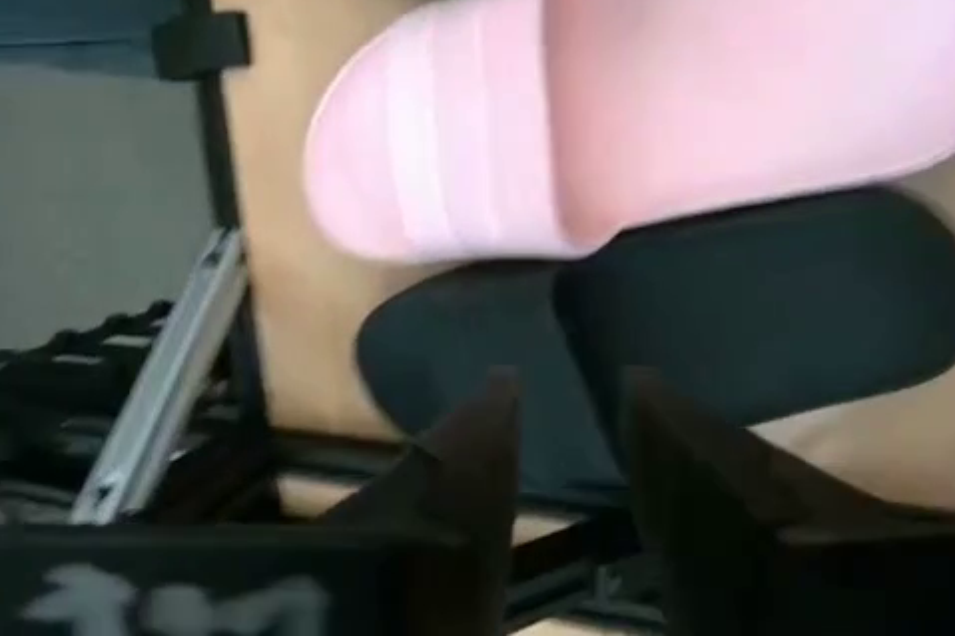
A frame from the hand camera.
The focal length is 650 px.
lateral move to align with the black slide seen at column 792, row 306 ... right by 9.1 centimeters
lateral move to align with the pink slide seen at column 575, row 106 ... right by 1.2 centimeters
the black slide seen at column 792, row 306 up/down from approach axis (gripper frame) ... down by 3.3 centimeters
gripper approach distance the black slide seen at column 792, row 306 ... 11.5 centimeters
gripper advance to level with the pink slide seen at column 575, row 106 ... 12.5 centimeters
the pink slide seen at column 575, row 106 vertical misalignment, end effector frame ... up by 3.4 centimeters
